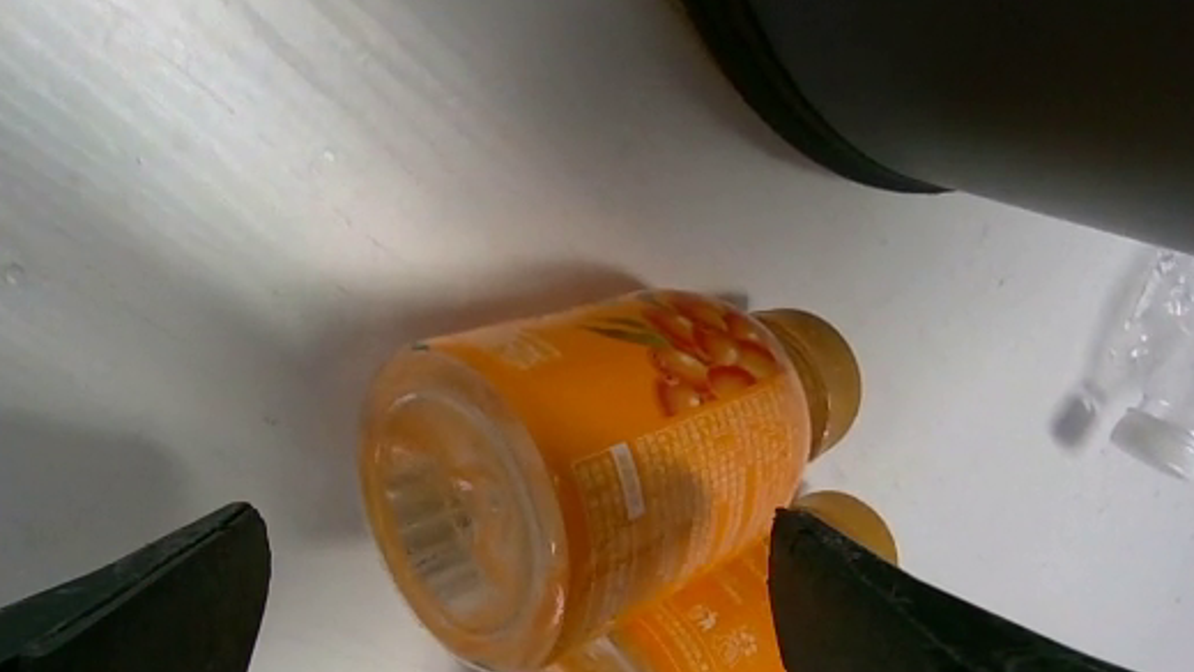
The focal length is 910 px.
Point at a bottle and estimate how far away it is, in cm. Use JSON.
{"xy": [560, 463], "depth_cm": 14.3}
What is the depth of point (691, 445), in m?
0.16
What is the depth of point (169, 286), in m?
0.16
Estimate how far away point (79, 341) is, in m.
0.16
